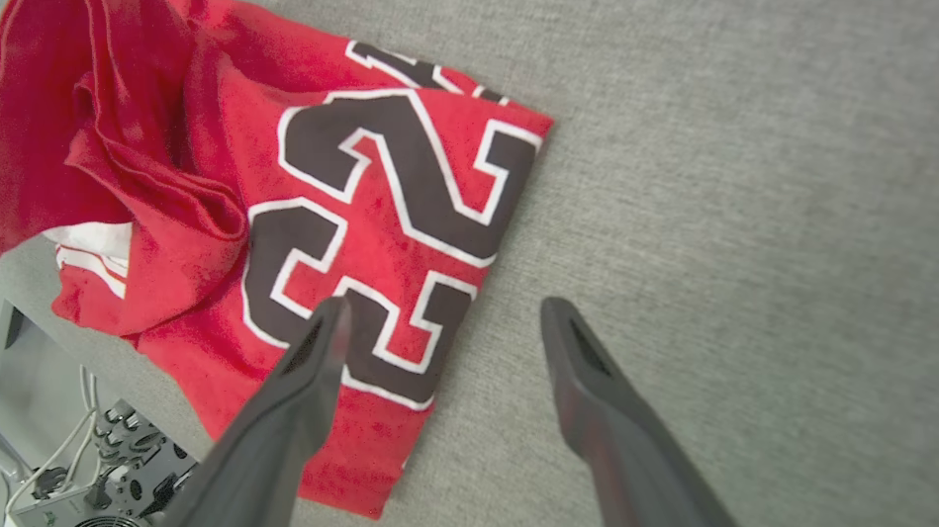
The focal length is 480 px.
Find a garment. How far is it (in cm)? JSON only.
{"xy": [257, 167], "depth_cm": 14.6}
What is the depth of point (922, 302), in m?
0.107
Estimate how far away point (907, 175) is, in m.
0.107
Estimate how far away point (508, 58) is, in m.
0.148
